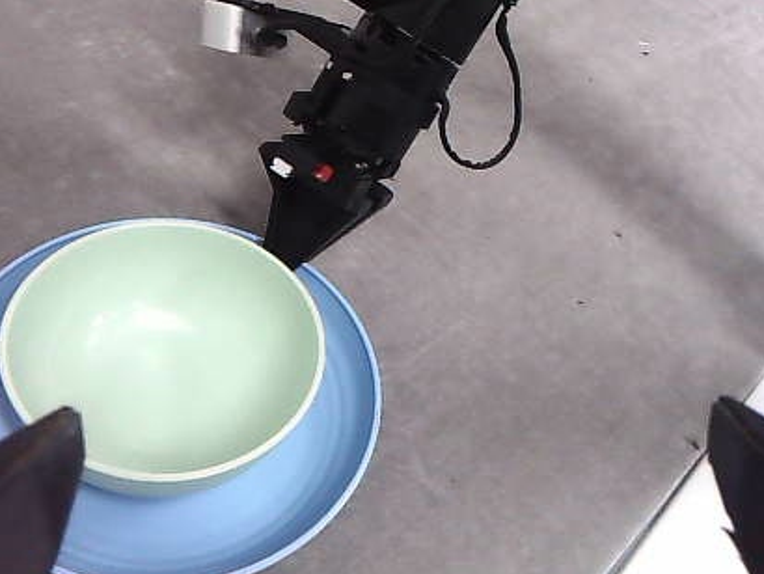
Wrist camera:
Is a left pan the correct fix for the bowl at x=168, y=328 being off-centre? Yes
If the camera had to face the plate at x=209, y=537 squarely, which way would it rotate, right or left? Left
